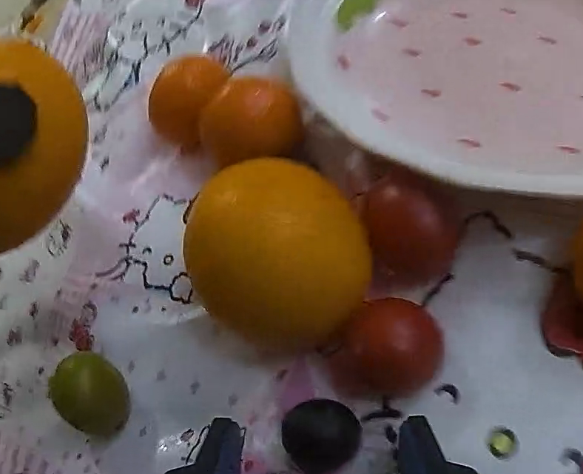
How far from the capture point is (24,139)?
8.9 cm

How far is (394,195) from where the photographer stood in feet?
0.488

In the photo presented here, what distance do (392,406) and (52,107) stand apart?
0.128 m

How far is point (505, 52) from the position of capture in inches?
7.49

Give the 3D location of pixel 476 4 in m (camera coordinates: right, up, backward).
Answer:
(0.096, 0.130, -0.211)

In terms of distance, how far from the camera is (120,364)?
17.1 centimetres

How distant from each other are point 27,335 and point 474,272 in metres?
0.195

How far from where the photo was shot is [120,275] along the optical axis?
0.186 m

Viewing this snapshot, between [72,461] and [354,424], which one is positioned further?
[72,461]

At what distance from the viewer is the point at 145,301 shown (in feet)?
0.588

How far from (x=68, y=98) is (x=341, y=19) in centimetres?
15.3

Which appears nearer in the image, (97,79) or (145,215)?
(145,215)

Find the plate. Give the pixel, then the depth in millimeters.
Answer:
(500,58), 189 millimeters

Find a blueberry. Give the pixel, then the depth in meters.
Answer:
[320, 436], 0.124 meters

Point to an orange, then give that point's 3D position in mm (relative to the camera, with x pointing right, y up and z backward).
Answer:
(275, 254), at (-4, -5, -126)

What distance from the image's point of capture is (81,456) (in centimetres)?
15.2

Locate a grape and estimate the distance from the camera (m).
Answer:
(91, 392), 0.147 m

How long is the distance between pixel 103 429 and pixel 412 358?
4.47 inches

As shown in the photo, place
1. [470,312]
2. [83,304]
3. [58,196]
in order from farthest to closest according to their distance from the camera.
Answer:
1. [83,304]
2. [470,312]
3. [58,196]

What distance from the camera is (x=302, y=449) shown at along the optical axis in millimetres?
124

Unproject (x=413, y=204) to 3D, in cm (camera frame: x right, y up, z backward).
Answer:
(3.9, 1.1, -14.6)
